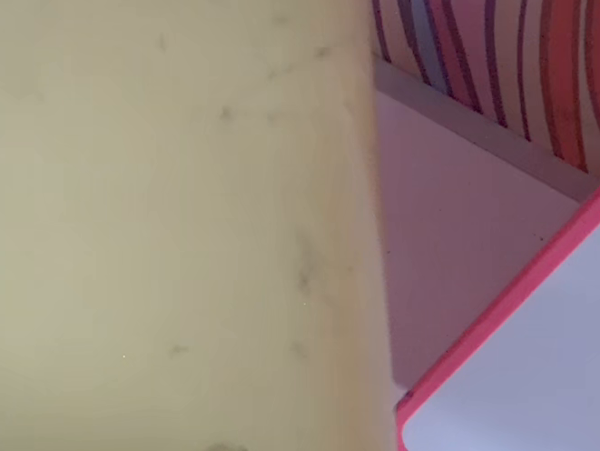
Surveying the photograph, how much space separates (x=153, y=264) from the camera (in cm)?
8.7

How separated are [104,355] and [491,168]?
13.08 inches

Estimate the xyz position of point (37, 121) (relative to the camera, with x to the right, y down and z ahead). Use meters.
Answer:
(-0.039, -0.014, 0.087)

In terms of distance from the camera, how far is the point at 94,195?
0.285 feet

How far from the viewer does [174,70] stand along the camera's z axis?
0.313ft

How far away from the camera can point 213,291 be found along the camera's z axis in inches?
3.49

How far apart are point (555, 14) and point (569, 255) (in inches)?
8.04

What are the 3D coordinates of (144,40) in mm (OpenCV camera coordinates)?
(-25, -26, 95)

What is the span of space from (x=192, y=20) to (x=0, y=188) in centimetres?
3.9

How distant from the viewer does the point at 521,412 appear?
23.6cm

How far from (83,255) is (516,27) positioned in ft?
1.12

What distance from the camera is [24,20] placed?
0.292 ft

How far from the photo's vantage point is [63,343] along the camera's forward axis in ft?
0.26

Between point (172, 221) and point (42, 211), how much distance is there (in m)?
0.02

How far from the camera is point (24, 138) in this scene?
85 millimetres

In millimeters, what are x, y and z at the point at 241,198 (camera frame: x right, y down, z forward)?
(-10, -4, 94)

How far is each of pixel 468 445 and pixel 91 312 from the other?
20.4 centimetres

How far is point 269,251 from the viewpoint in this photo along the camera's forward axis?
0.09 m
